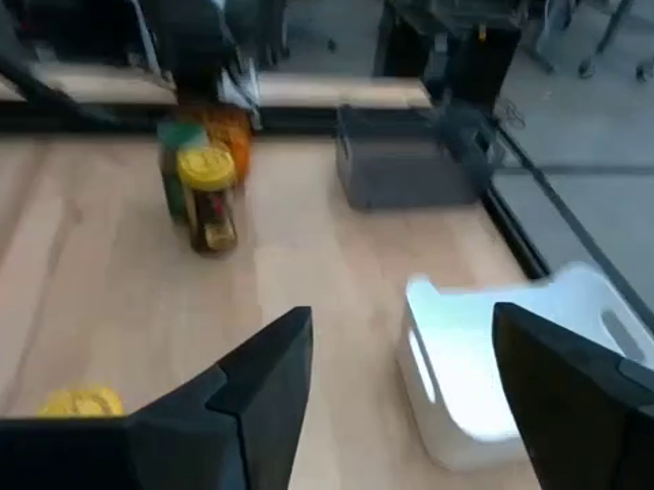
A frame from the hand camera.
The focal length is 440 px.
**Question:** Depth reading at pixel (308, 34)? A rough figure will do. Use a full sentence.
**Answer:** The range from the camera to pixel (308, 34) is 3.1 meters.

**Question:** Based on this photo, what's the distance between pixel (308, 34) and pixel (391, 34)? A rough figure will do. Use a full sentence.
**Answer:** The direct distance between pixel (308, 34) and pixel (391, 34) works out to 1.1 meters.

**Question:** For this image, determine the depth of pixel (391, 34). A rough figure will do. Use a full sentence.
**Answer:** The camera sees pixel (391, 34) at a depth of 2.2 meters.

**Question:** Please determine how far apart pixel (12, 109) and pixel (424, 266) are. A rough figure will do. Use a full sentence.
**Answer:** The distance of pixel (12, 109) from pixel (424, 266) is about 0.6 meters.

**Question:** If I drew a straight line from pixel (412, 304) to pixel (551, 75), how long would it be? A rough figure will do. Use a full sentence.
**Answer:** Taking depth into account, pixel (412, 304) and pixel (551, 75) are 3.6 meters apart.

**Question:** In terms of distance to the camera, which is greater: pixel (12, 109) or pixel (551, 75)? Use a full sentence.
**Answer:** Looking at pixel (12, 109) and pixel (551, 75), the one further back is pixel (551, 75).

